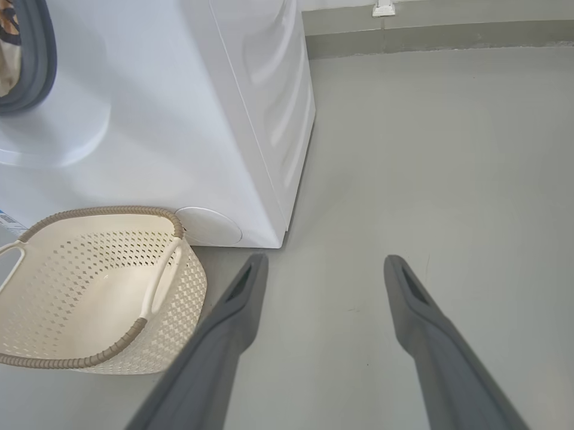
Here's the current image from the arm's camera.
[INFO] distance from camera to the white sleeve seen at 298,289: no white sleeve visible
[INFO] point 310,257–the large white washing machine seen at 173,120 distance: 27.6 centimetres
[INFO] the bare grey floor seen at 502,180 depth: 46.7 centimetres
